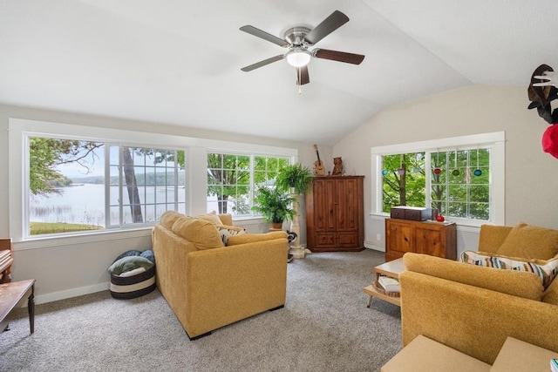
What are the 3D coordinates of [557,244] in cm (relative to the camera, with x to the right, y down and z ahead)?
(256, 54, 231)

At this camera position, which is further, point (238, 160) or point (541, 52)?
point (238, 160)

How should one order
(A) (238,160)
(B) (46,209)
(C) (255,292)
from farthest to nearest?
(A) (238,160) → (B) (46,209) → (C) (255,292)

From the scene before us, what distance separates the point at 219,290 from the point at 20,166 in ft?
8.32

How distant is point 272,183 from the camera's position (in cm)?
488

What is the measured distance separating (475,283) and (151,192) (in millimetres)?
3659

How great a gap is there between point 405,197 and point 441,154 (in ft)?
3.05

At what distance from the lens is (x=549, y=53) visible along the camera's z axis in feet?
6.81

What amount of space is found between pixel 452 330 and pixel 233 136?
3709 millimetres

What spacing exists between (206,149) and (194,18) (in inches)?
82.8

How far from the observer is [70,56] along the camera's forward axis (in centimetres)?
223

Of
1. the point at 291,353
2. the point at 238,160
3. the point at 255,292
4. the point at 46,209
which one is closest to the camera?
the point at 291,353

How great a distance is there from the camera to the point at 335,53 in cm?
207

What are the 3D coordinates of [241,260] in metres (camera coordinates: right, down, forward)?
(-0.34, 0.69, 2.30)

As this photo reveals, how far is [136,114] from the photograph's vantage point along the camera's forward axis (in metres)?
3.21

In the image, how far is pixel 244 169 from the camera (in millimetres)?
4551

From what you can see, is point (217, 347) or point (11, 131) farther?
point (11, 131)

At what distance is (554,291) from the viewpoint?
1241mm

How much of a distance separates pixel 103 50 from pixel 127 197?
72.0 inches

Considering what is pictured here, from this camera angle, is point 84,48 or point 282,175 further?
point 282,175

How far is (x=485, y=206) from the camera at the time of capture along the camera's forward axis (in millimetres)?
3592

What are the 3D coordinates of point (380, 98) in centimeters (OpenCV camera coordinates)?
(164, -140, 405)

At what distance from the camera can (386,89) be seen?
12.0ft
